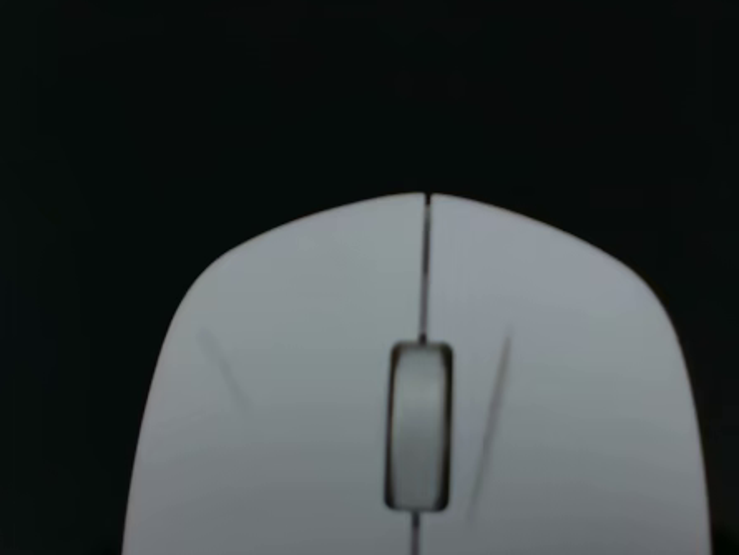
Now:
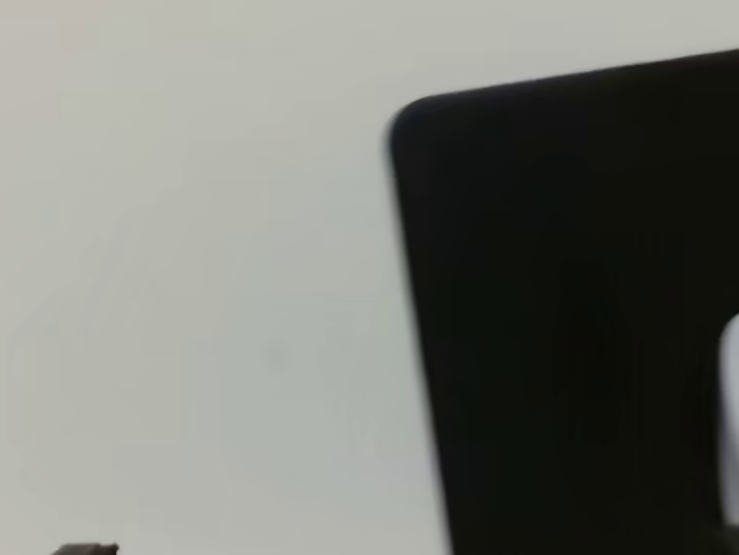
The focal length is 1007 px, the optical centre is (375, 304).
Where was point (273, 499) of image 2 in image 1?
out of view
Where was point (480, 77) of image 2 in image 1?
out of view
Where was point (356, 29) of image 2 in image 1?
out of view
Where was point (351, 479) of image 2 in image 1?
out of view
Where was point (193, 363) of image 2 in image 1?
out of view
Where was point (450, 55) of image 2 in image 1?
out of view
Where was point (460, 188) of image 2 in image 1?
out of view
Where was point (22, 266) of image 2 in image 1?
out of view
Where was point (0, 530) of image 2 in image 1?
out of view
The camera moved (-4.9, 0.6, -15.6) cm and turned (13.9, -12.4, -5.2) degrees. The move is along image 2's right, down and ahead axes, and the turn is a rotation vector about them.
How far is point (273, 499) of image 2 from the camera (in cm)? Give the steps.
Match in image 1: out of view, so can't triangulate
Depth by eye ≈ 31.7 cm
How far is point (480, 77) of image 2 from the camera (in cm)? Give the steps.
Match in image 1: out of view, so can't triangulate
Depth by eye ≈ 32.5 cm
